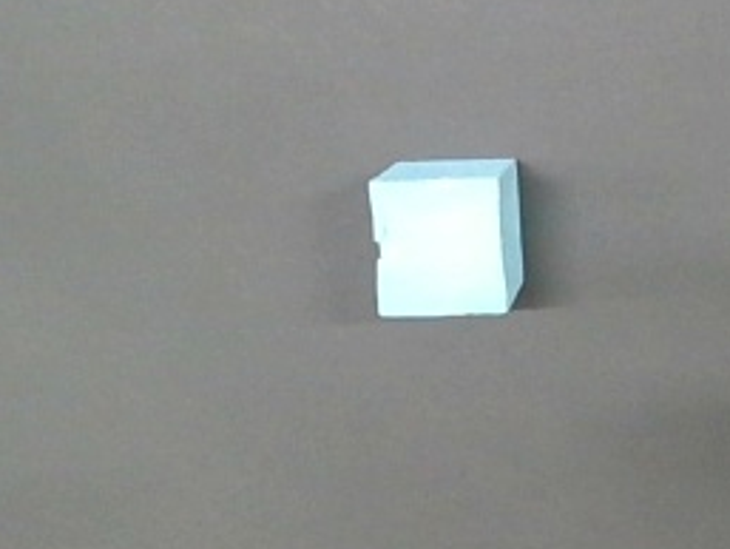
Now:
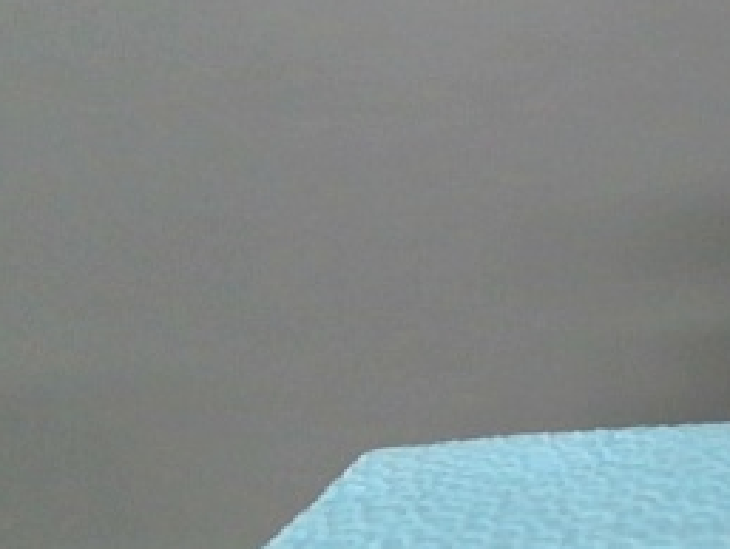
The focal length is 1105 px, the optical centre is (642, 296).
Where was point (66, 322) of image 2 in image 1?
[209, 175]
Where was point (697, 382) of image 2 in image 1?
[725, 214]
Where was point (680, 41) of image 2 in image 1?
out of view
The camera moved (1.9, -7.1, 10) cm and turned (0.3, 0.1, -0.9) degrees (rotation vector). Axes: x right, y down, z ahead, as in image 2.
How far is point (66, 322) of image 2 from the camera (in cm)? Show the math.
In image 1: (209, 175)
Lens distortion: small
With the camera's turn undone = (209, 175) rotated by (-0.3, -0.1, 0.9) degrees = (209, 174)
Parallax in y = 174 − 322 = -148 px
Pixels from centre = 174 − 296 = -122 px
Depth = (focal length × move down − pixels from centre × move ahead) / parallax = (1105 × (-7.1) − (-122) × 10) / (-148) = (-7845.5 − (-1220)) / (-148) = -6625.5 / (-148) = 44.8 cm
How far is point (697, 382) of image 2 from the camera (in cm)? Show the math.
In image 1: (725, 214)
Lens distortion: small
With the camera's turn undone = (725, 214) rotated by (-0.3, -0.1, 0.9) degrees = (724, 221)
Parallax in y = 221 − 382 = -161 px
Pixels from centre = 221 − 296 = -75 px
Depth = (focal length × move down − pixels from centre × move ahead) / parallax = (1105 × (-7.1) − (-75) × 10) / (-161) = (-7845.5 − (-750)) / (-161) = -7095.5 / (-161) = 44.1 cm
